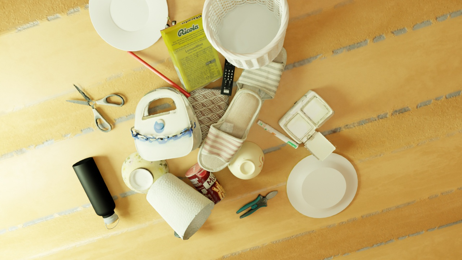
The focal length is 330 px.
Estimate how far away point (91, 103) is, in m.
0.95
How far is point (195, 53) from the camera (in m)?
0.85
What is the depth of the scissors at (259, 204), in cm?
105.7
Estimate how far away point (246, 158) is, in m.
0.95
